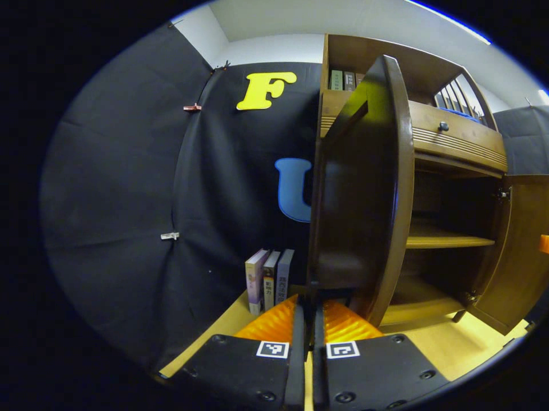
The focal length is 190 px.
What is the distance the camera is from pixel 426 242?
0.295 m

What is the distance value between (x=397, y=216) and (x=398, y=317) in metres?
0.542

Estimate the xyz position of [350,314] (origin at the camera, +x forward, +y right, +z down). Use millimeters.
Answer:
(86, 42, 77)

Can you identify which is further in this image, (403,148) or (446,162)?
(446,162)

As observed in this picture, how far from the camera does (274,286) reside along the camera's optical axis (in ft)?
1.753

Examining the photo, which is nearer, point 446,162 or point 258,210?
point 446,162

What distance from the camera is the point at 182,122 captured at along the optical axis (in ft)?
2.415

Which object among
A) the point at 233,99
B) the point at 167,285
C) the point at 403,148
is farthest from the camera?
the point at 233,99

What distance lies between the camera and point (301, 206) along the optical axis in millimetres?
774

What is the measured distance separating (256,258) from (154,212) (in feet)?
1.618

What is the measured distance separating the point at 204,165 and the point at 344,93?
2.350 ft

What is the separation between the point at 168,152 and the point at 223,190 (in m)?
0.344

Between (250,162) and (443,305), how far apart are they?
102.1cm

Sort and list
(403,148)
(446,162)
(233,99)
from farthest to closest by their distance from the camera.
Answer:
(233,99) → (446,162) → (403,148)

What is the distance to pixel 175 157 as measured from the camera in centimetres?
75.5

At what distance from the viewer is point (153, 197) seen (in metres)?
0.655

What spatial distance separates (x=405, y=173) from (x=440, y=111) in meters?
0.448

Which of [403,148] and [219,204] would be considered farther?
[219,204]

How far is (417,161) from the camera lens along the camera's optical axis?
333 mm

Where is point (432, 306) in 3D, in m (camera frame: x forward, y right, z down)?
(0.334, 0.487, 0.384)

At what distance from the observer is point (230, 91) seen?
0.809 meters

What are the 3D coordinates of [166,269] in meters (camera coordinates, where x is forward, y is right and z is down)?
(0.711, -0.533, 0.332)

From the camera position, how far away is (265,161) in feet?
2.651
